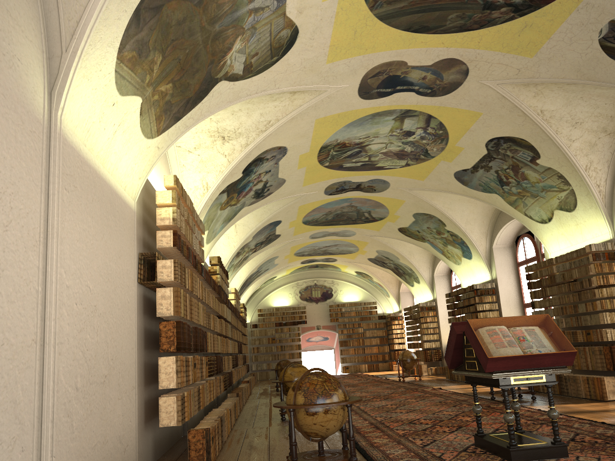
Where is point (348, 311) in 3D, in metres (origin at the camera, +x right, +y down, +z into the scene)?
(2.88, 4.98, 37.81)

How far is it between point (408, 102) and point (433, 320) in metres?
17.8

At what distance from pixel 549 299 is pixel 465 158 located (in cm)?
482

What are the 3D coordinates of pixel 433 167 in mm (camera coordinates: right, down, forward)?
(4074, -2377, 17241)

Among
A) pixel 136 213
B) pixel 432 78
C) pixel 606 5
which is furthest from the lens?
pixel 432 78

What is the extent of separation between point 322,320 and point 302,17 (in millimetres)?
30937

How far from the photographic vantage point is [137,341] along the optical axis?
27.8ft

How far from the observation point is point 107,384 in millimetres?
6474

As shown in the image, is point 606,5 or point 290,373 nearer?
point 606,5

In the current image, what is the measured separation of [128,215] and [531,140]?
34.4ft

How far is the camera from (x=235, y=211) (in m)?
16.2

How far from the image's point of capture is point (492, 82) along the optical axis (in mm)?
11947

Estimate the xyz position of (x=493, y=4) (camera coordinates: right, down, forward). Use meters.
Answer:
(3.30, -4.20, 9.44)

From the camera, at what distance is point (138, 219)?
8959 mm

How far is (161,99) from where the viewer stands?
7736 mm

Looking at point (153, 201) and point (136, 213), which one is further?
point (153, 201)

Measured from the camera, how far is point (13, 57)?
4.64 m

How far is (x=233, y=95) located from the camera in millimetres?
9665

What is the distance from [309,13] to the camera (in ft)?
28.3

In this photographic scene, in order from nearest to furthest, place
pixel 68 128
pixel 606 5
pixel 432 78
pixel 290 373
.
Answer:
1. pixel 68 128
2. pixel 606 5
3. pixel 432 78
4. pixel 290 373

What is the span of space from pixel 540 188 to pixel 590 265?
295cm

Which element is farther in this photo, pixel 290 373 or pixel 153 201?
pixel 290 373

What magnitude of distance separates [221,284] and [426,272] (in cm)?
1544
